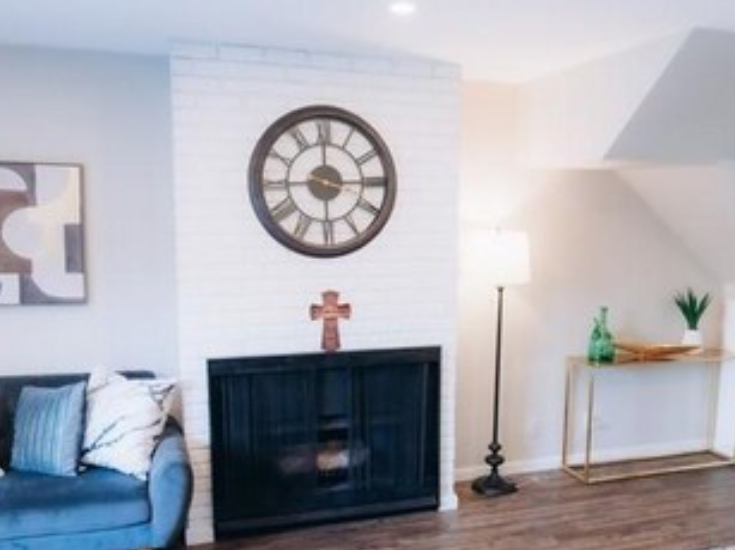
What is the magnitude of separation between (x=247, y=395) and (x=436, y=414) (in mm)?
1064

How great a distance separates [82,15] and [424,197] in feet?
5.95

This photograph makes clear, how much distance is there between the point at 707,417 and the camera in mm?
4844

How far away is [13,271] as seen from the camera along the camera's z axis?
356cm

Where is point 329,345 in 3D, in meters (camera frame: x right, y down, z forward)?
(-0.20, 0.38, 3.66)

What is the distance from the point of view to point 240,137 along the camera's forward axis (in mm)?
3491

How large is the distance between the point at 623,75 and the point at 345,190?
146 cm

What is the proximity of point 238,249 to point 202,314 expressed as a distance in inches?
14.6

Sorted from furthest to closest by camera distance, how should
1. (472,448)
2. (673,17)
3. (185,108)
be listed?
(472,448) > (185,108) > (673,17)

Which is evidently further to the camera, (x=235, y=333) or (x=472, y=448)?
(x=472, y=448)

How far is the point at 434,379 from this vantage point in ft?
12.6

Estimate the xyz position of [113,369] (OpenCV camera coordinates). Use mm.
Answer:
(-1340, 513, 3706)

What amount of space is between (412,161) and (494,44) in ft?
2.44

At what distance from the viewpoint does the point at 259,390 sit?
358 centimetres

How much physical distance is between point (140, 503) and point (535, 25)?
105 inches

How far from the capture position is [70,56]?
3.62 meters

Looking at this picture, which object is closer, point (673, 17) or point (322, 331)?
point (673, 17)

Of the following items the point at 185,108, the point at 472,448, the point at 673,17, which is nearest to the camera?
the point at 673,17

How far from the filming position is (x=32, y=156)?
3591 mm

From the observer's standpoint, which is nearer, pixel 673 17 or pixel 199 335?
pixel 673 17

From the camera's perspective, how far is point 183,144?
11.2ft

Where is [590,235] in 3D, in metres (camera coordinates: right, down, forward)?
(1.46, -0.25, 4.50)

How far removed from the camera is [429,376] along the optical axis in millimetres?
3831
